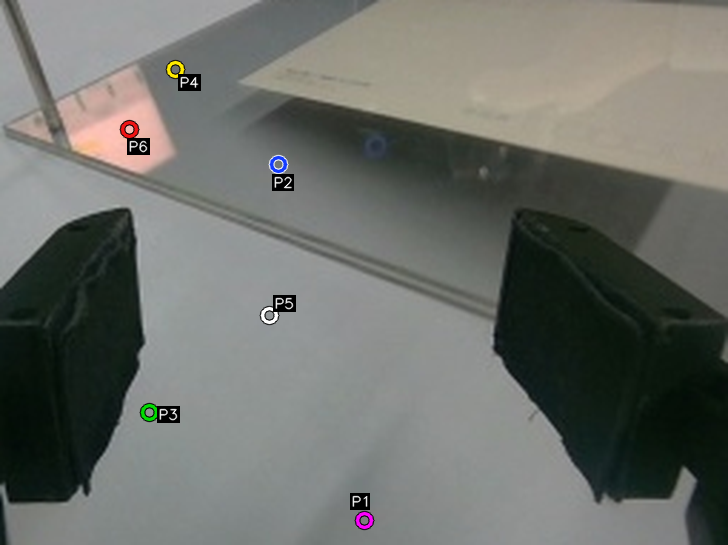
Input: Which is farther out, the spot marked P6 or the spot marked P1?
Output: the spot marked P6
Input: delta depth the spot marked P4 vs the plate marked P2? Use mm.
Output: 38 mm
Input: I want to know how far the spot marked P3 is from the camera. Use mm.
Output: 160 mm
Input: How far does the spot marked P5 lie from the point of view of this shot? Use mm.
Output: 188 mm
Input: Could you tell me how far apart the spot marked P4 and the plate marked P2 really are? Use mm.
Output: 83 mm
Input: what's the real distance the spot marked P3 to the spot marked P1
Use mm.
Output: 62 mm
